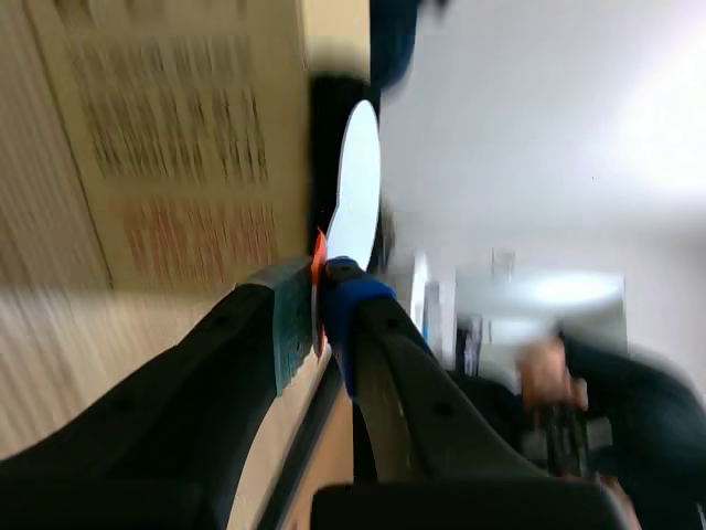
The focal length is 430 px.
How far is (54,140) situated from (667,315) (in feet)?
8.532

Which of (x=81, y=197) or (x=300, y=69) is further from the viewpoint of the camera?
(x=81, y=197)

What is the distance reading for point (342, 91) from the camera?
144mm

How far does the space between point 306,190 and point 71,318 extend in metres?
0.116

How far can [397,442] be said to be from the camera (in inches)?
2.63

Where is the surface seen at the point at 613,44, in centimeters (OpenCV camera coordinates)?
(67.3, -57.8, 113.0)

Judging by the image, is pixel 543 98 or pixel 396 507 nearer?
pixel 396 507

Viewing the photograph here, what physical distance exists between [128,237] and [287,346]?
11.3 cm

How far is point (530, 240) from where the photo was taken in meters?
2.404

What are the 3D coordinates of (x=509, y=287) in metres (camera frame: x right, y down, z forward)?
(0.860, 0.145, 2.490)

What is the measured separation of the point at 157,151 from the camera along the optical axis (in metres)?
0.158

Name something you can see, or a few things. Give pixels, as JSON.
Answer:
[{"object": "paddle", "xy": [355, 183]}]

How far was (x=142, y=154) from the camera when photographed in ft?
0.527

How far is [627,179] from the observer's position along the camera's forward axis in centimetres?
171.2

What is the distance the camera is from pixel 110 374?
200 millimetres

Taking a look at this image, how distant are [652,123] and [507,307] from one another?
1.430 m

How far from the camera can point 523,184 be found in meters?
1.890

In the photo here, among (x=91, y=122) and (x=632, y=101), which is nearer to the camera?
(x=91, y=122)
